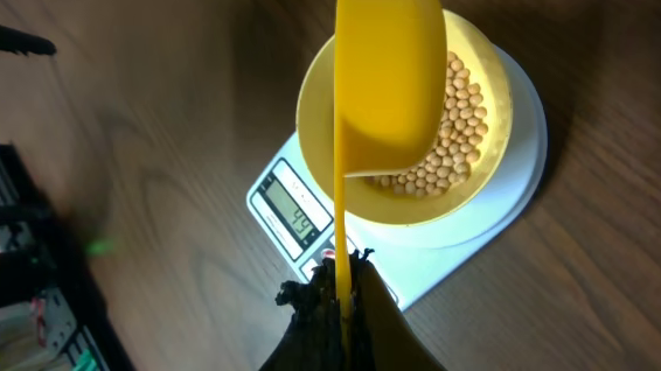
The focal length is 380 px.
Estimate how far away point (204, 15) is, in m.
0.370
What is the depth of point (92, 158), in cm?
44.8
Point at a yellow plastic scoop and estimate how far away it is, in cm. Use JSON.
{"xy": [390, 39], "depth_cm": 10.2}
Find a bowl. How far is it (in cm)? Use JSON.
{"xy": [385, 208], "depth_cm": 22.2}
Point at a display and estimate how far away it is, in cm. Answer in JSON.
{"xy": [276, 194], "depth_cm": 31.2}
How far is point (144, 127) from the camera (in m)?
0.407
